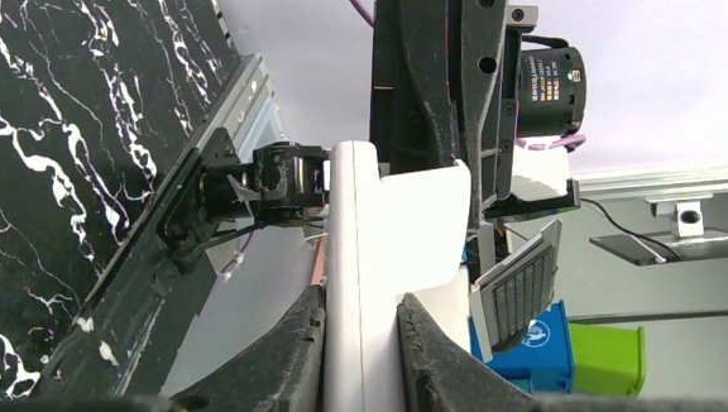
Query: I'm trying to figure out if point [575, 375] or point [670, 202] is closer to the camera. Which?
Result: point [670, 202]
Query: dist point [229, 224] to point [582, 271] in cm? No need to be exact. Leave out the unit.
Result: 325
Query: point [582, 271] vs point [533, 87], which is further away
Result: point [582, 271]
Query: What distance separates point [171, 115] from the camera in cm? No need to be exact. Leave out the unit.
Result: 59
Query: Which one is more in the foreground, point [229, 224] or point [1, 186]?
Result: point [1, 186]
